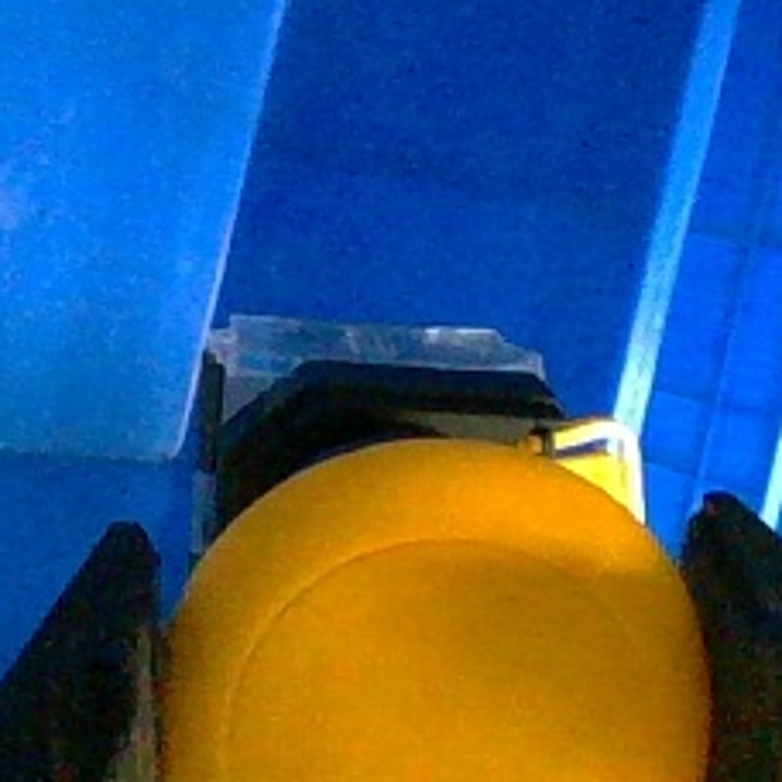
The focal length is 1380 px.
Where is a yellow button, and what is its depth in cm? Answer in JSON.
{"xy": [433, 694], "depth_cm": 8.6}
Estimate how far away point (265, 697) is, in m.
0.085
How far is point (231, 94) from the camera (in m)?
0.498
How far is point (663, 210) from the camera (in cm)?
40.9
